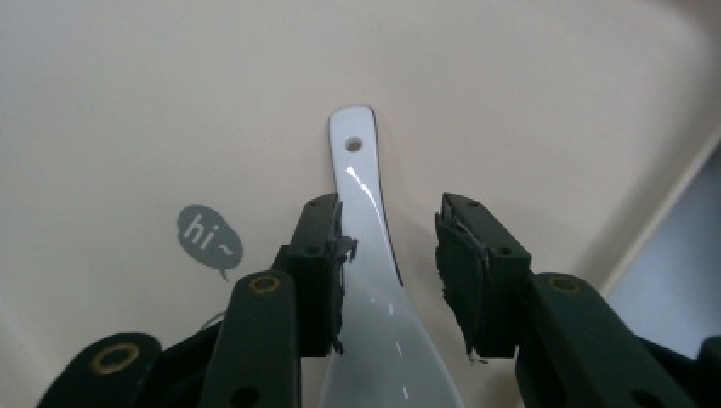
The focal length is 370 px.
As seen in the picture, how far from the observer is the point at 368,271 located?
104 mm

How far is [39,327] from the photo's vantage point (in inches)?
5.56

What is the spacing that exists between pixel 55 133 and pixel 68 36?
0.052 meters

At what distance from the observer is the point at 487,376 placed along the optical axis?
11.6 cm

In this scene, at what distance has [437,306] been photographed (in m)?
0.123

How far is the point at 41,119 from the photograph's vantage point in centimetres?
16.7

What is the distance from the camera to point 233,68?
0.159 meters

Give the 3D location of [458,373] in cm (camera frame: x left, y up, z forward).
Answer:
(-3.0, -5.3, 11.4)

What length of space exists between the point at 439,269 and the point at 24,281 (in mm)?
164

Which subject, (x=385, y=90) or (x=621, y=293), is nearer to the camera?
(x=621, y=293)

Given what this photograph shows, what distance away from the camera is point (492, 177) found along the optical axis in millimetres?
132

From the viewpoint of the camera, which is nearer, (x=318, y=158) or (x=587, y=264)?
(x=587, y=264)

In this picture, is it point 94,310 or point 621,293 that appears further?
point 94,310

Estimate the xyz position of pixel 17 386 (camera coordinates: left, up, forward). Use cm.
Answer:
(12.3, -6.6, 13.3)

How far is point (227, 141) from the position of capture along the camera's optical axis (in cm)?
15.0

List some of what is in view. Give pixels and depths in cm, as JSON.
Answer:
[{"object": "white ceramic spoon", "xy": [374, 281], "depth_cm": 10.2}]

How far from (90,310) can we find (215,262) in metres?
0.052

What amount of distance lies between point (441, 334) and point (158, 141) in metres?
0.134
